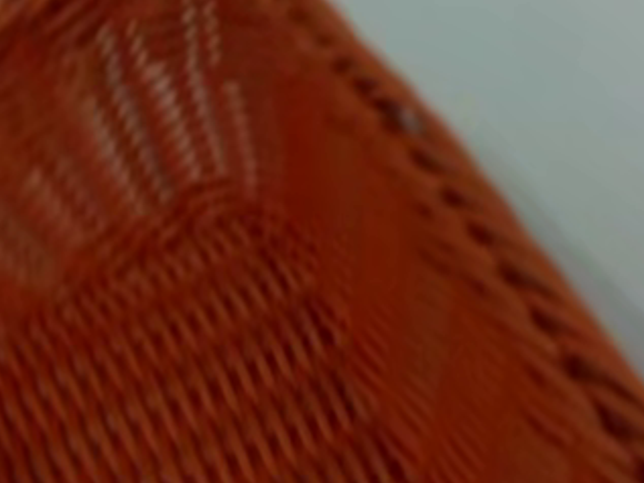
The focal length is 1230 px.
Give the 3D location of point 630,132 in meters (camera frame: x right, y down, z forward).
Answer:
(0.092, -0.032, 0.361)

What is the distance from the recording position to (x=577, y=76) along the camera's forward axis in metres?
0.381

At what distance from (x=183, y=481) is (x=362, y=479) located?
4.5 cm

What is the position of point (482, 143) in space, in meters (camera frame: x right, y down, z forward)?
(0.049, -0.030, 0.373)

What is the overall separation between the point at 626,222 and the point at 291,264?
94mm

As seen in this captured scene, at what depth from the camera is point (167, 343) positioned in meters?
0.337

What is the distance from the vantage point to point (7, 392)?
1.107ft

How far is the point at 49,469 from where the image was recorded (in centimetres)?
31.9

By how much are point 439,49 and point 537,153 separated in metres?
0.061

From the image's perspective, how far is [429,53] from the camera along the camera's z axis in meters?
0.404

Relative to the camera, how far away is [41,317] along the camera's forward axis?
35.2 cm

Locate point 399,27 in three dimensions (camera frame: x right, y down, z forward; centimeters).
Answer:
(2.6, -7.3, 41.6)

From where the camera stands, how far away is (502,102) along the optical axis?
1.252 feet

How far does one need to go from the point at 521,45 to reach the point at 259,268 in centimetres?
12.0

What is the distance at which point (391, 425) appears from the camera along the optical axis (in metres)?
0.305

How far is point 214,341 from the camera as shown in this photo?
334 millimetres
